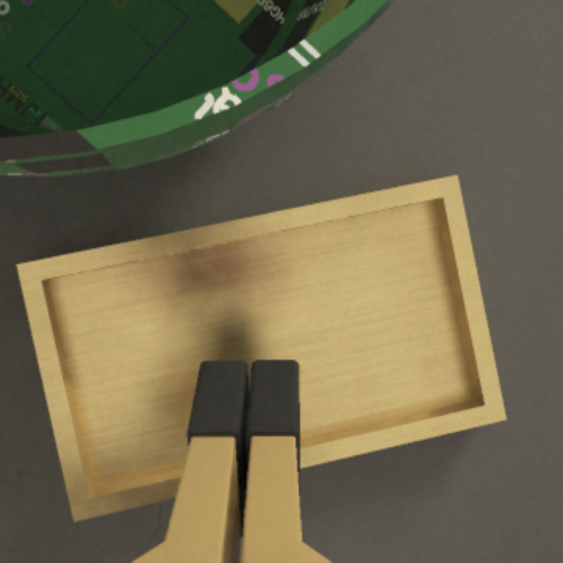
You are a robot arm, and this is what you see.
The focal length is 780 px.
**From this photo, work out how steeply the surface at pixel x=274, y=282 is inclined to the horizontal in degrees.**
0 deg

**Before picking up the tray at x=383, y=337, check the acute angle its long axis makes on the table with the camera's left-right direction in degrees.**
12 deg

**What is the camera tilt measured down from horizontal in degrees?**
85 deg

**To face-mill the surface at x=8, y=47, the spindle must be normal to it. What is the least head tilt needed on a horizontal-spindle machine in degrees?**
90 deg

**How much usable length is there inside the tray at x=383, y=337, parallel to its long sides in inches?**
4 in

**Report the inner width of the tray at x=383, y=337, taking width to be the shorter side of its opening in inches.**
2 in

